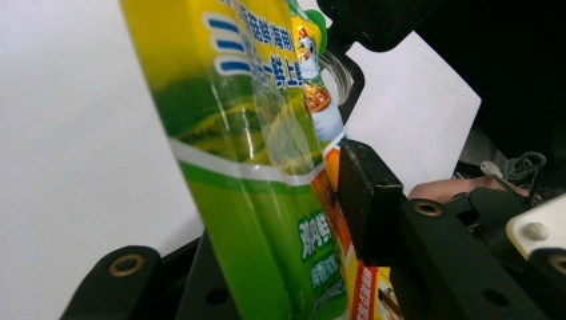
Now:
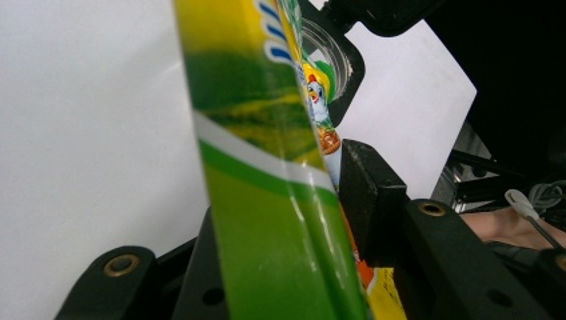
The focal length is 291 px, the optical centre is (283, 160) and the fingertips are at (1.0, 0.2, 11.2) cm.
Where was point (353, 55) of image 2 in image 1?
[353, 69]
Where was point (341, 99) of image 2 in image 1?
[344, 105]
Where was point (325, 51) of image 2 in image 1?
[330, 68]
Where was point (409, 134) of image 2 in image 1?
[415, 141]
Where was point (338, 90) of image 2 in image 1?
[342, 98]
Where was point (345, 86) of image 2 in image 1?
[347, 94]
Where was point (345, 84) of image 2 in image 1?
[347, 93]
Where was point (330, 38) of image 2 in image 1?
[332, 56]
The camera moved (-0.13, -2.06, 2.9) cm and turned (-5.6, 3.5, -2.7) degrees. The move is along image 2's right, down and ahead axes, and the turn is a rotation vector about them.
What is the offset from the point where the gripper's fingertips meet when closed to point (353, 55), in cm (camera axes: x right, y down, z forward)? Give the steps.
Match in image 1: (353, 69)
Lens distortion: small
Corrected for the turn = (353, 69) rotated by (5.6, -3.5, 2.7) degrees = (342, 41)
Disparity in y = 41 − 55 = -14 px
Pixels from centre = 41 − 160 = -119 px
Depth = (focal length × move down − pixels from centre × move ahead) / disparity = (291 × (-2.06) − (-119) × 2.9) / (-14) = (-599.46 − (-345.1)) / (-14) = -254.36 / (-14) = 18.2 cm
Right of the camera = (x − centre x) × depth / focal length = (353 − 283) × 18.2 / 291 = 4.4 cm
Down from the camera = (y − centre y) × depth / focal length = (55 − 160) × 18.2 / 291 = -6.6 cm
Offset = (right, down, depth) − fingertips = (4.4, -6.6, 18.2) − (1.0, 0.2, 11.2) = (3.4, -6.8, 7.0) cm
Between the fingers? no
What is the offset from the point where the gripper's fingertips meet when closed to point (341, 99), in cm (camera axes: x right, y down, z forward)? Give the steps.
Match in image 1: (344, 105)
Lens distortion: small
Corrected for the turn = (344, 105) rotated by (5.6, -3.5, 2.7) degrees = (330, 78)
Disparity in y = 78 − 99 = -21 px
Pixels from centre = 78 − 160 = -82 px
Depth = (focal length × move down − pixels from centre × move ahead) / disparity = (291 × (-2.06) − (-82) × 2.9) / (-21) = (-599.46 − (-237.8)) / (-21) = -361.66 / (-21) = 17.2 cm
Right of the camera = (x − centre x) × depth / focal length = (341 − 283) × 17.2 / 291 = 3.4 cm
Down from the camera = (y − centre y) × depth / focal length = (99 − 160) × 17.2 / 291 = -3.6 cm
Offset = (right, down, depth) − fingertips = (3.4, -3.6, 17.2) − (1.0, 0.2, 11.2) = (2.4, -3.8, 6.0) cm
Between the fingers? no
